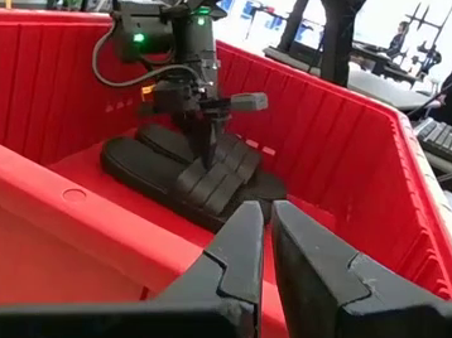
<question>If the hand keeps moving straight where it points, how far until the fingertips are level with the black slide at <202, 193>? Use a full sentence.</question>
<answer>Projected onto the approach axis, the distance from the fingertips to the black slide at <202, 193> comes to 380 mm.</answer>
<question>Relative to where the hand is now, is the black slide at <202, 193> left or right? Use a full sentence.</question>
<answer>To center on the black slide at <202, 193>, the arm must translate left.</answer>
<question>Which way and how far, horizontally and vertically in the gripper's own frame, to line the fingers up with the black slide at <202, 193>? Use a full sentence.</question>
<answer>The sideways and vertical offset from the gripper's axis to the black slide at <202, 193> is 43 mm left and 187 mm down.</answer>
